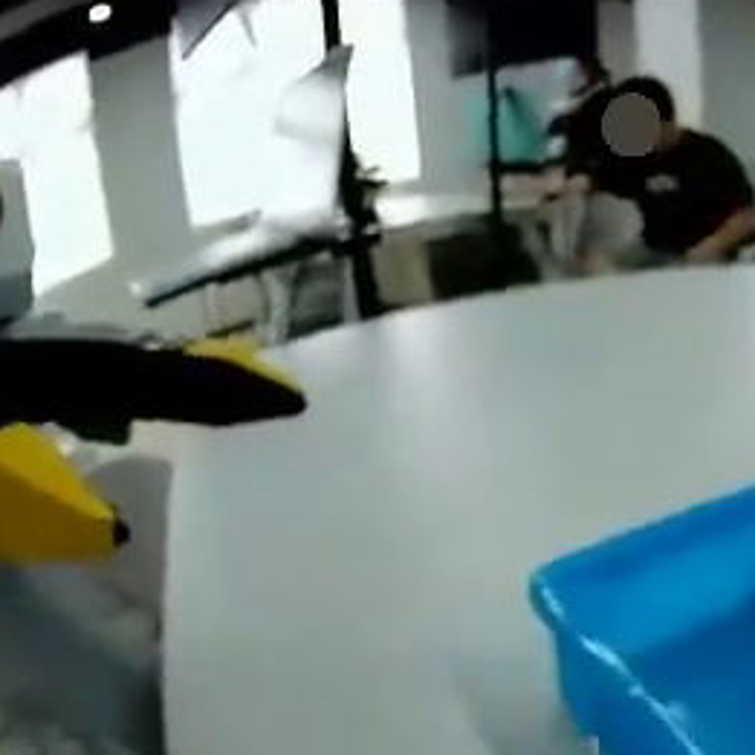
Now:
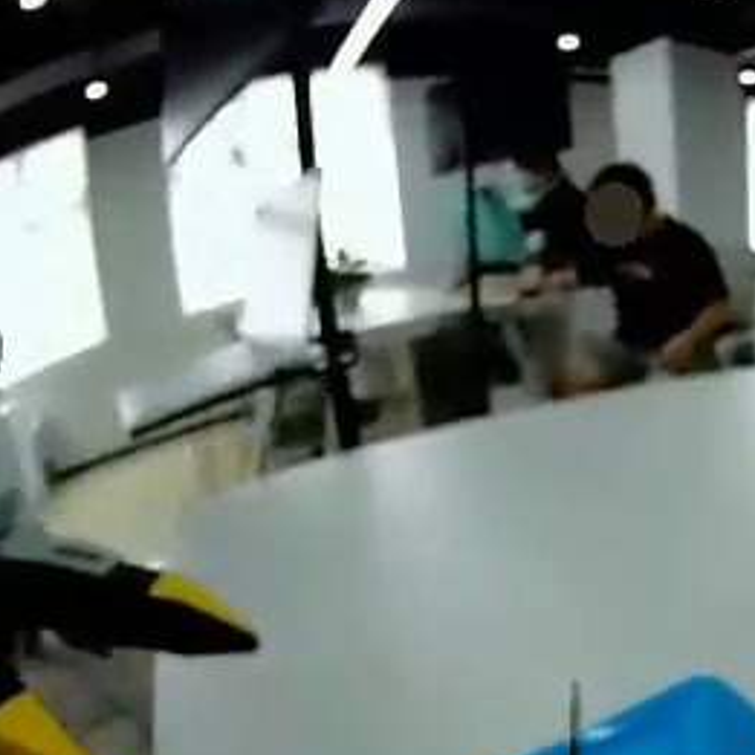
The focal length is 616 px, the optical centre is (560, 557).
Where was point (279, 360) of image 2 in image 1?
[302, 231]
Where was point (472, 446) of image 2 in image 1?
[500, 315]
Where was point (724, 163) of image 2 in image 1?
[749, 84]
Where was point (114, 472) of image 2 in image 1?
hidden
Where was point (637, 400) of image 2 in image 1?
[665, 280]
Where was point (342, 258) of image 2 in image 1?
[357, 166]
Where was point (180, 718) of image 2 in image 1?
[191, 559]
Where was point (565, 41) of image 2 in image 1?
out of view
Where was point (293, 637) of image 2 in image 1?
[319, 476]
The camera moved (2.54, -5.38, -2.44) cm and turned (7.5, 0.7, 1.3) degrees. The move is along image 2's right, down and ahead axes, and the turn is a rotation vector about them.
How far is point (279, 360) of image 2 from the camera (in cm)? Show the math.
Match in image 1: (302, 231)
Lens distortion: too large to triangulate
Estimated depth ≈ 70.2 cm
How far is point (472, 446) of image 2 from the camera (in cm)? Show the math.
Match in image 1: (500, 315)
Lens distortion: too large to triangulate
Estimated depth ≈ 69.2 cm
